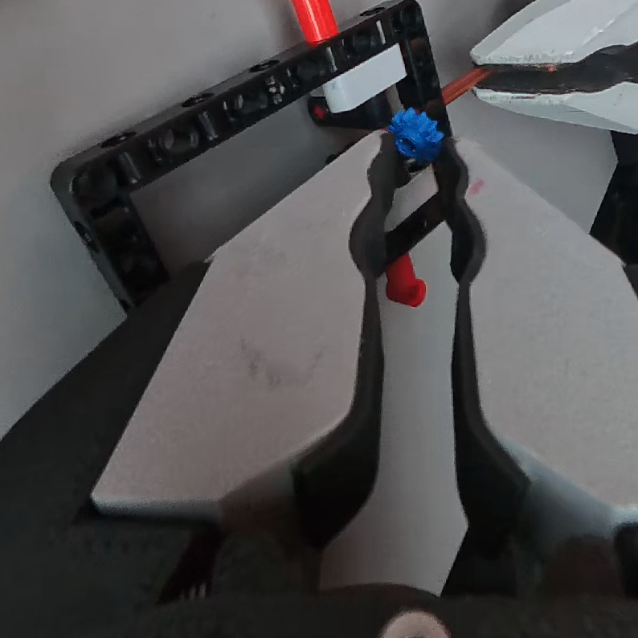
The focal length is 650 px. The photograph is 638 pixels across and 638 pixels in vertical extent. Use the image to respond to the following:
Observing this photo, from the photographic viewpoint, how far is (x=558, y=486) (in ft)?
0.219

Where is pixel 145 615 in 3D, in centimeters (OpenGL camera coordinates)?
(-1.3, -2.3, -6.0)

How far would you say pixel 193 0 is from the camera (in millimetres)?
126

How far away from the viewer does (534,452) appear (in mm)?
70

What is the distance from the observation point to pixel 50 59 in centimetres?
10.9

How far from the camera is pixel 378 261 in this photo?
115 millimetres

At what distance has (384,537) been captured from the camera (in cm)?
21.1

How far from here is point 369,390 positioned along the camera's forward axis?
7.8 cm

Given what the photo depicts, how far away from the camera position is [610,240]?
1.301 ft

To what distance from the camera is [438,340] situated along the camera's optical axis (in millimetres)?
222

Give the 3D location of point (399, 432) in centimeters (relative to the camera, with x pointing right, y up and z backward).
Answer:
(2.8, -3.4, -21.1)
